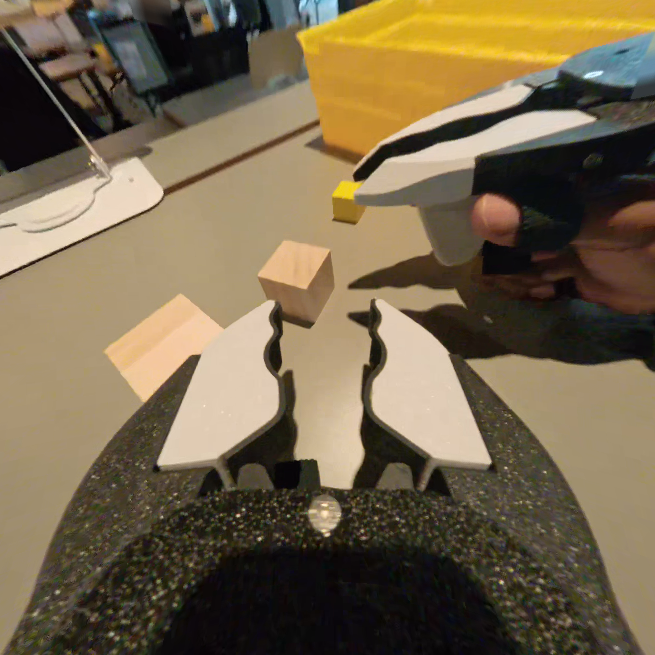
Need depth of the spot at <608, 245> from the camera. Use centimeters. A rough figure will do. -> 12 centimeters
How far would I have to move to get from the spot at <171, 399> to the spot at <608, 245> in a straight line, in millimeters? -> 187 millimeters
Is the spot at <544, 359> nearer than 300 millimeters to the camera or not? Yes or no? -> yes
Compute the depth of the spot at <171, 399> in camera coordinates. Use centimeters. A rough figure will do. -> 8 centimeters
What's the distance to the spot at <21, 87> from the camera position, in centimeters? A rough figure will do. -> 164 centimeters
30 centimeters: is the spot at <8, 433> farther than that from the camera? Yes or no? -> no
